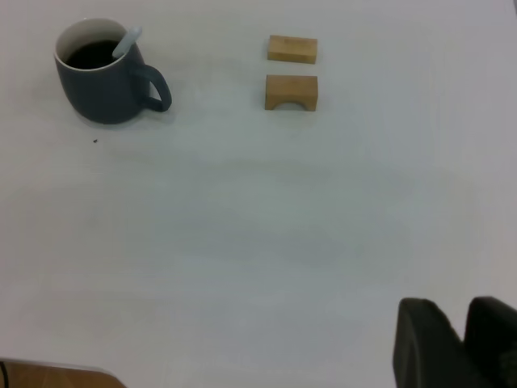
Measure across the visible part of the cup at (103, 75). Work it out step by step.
True span ≈ 9.1 cm
Endpoints: (66, 94), (141, 56)
Apparent span = √((141 - 66)² + (94 - 56)²) = 84 px
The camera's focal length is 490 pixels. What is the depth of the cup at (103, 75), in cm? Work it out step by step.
Distance = focal length × true span / apparent span = 490 × 9.1 / 84 = 53.1 cm
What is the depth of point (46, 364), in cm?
44.3
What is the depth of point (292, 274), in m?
0.488
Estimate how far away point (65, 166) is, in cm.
54.4
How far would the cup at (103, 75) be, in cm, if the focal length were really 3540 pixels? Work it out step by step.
Distance = focal length × true span / apparent span = 3540 × 9.1 / 84 = 383.5 cm
